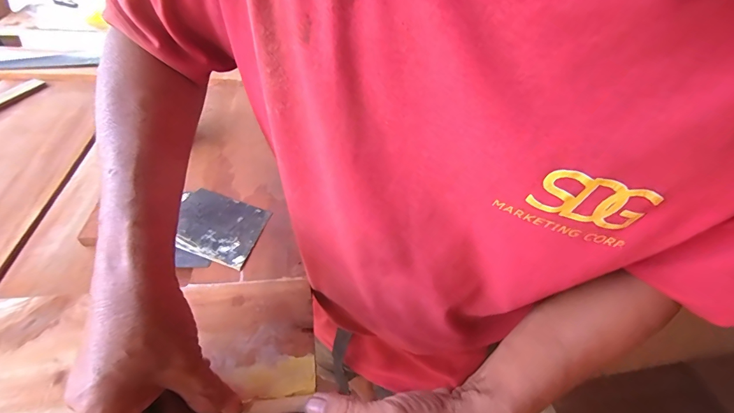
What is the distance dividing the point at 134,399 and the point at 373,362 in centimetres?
31.2

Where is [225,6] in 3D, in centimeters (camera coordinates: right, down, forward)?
(-9.7, -13.8, 24.9)

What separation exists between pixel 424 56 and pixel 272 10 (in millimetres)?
100

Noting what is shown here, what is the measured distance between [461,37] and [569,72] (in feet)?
0.180

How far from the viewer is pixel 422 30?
187 millimetres

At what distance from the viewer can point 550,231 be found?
24.4 centimetres

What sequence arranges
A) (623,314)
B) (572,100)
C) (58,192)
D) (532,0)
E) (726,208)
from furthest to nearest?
(58,192)
(623,314)
(726,208)
(572,100)
(532,0)

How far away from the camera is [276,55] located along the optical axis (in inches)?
9.30

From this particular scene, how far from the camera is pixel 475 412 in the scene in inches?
11.01

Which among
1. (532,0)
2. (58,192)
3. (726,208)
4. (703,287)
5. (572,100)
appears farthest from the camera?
(58,192)

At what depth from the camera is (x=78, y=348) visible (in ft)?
1.027

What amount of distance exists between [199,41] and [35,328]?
0.950 feet

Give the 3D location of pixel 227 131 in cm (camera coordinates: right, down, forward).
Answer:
(-21.4, -11.5, 55.9)

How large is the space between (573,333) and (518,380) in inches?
2.48

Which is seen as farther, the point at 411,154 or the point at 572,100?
the point at 411,154

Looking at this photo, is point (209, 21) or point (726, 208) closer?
point (726, 208)

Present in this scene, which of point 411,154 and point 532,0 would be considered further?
point 411,154

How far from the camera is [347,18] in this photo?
0.199m

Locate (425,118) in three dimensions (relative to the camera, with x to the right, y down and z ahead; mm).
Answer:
(36, -54, 222)

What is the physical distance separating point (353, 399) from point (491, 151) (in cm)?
21.1

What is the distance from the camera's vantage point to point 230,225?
0.428 m

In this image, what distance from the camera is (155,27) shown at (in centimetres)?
28.9

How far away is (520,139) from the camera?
0.203m
